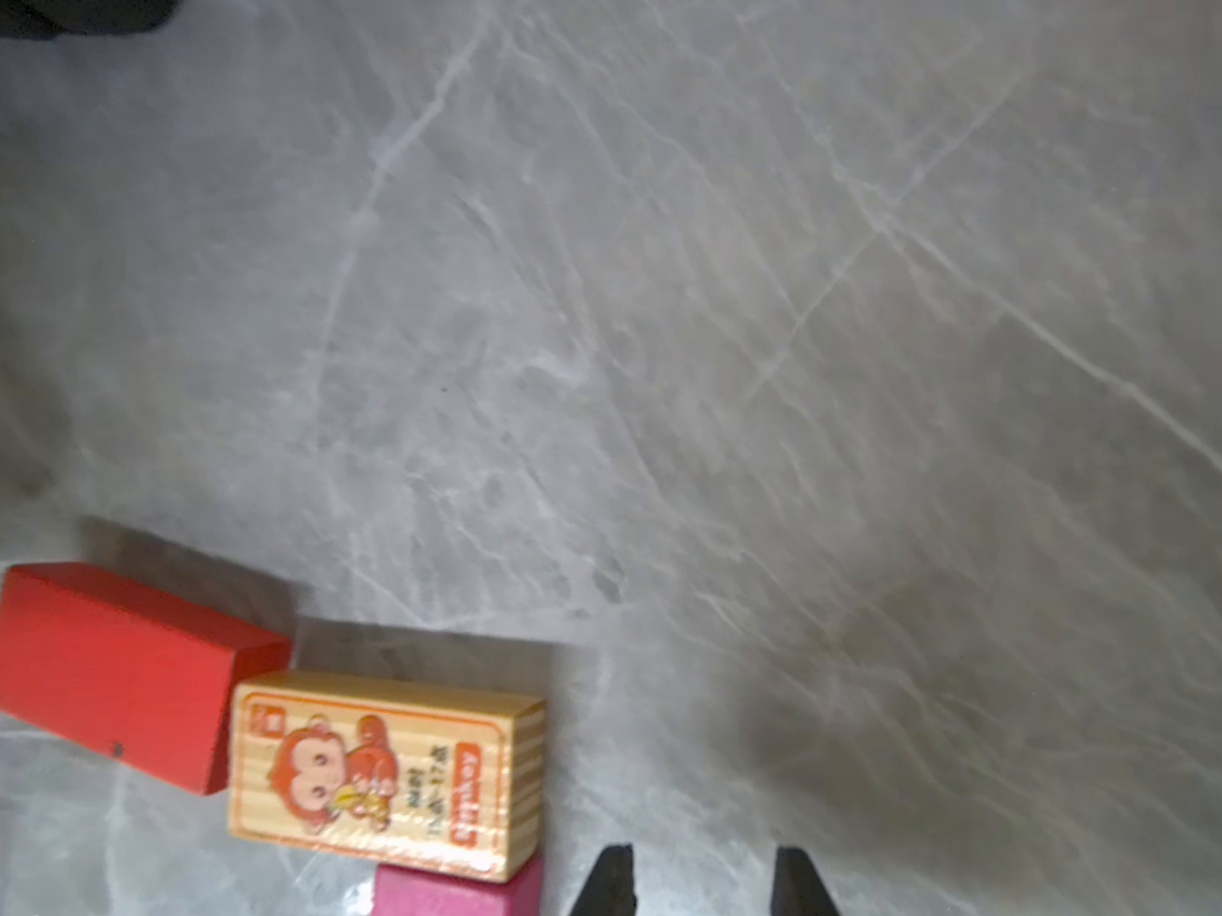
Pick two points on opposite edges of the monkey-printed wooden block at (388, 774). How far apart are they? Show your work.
Physical size: about 6.3 cm
Edges: (232, 756), (542, 792)
Size in the image = sqrt((542 - 232)^2 + (792 - 756)^2) = 312 px
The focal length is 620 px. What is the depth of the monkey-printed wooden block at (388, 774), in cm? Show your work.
Distance = focal length * physical size / size in the image = 620 * 6.3 / 312 = 12.5 cm
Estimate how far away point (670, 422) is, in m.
0.124
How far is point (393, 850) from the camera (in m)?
0.117
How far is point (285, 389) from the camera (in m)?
0.139
